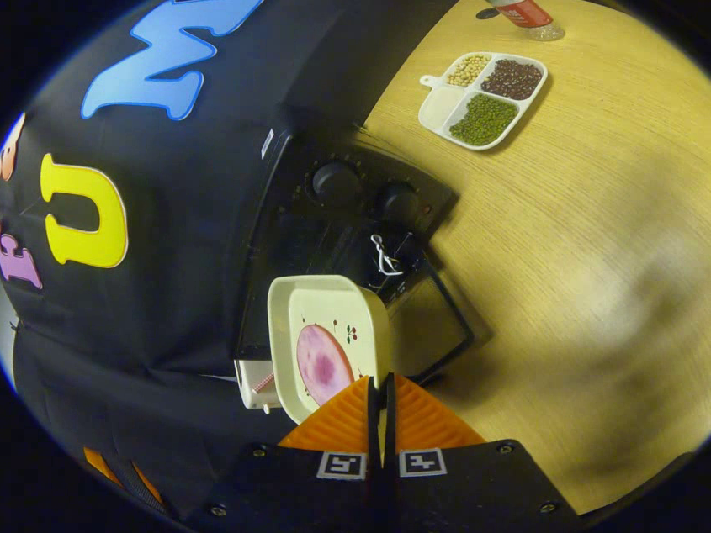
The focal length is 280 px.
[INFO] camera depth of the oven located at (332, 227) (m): 0.241
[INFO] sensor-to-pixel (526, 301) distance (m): 0.195
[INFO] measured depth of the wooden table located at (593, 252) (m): 0.143
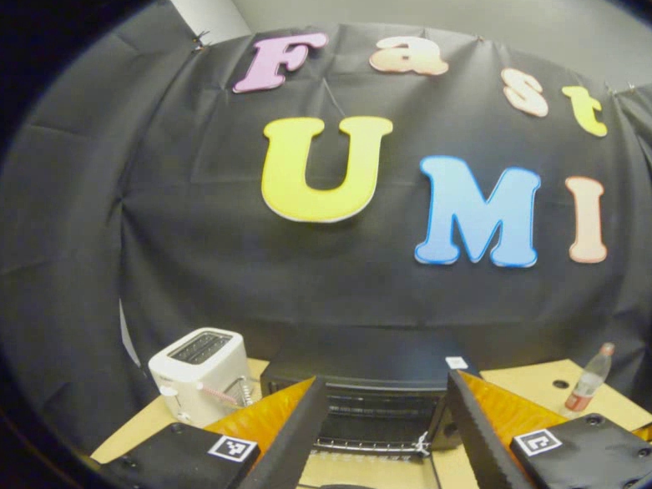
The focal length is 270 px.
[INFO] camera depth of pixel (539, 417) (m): 0.058
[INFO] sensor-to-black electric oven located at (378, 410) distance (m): 0.412
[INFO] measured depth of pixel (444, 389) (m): 0.293
